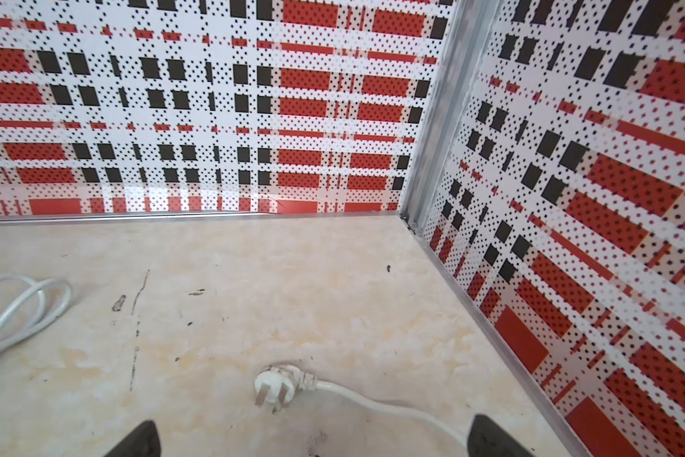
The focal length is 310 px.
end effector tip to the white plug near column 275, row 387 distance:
16cm
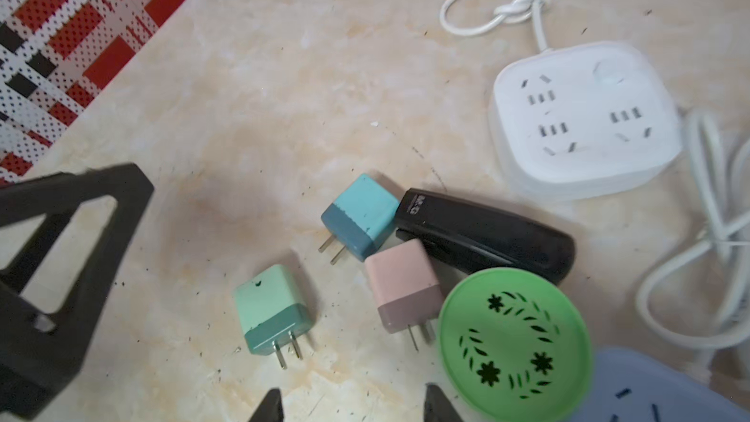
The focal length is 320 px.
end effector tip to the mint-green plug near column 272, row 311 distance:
13cm
